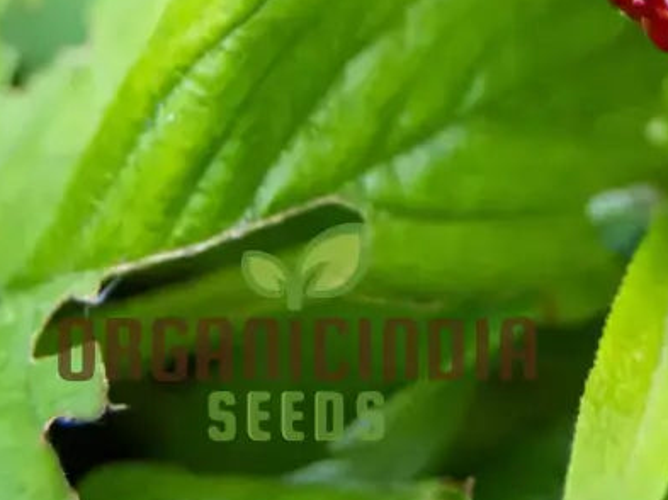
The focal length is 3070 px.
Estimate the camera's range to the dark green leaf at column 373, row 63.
11.6cm
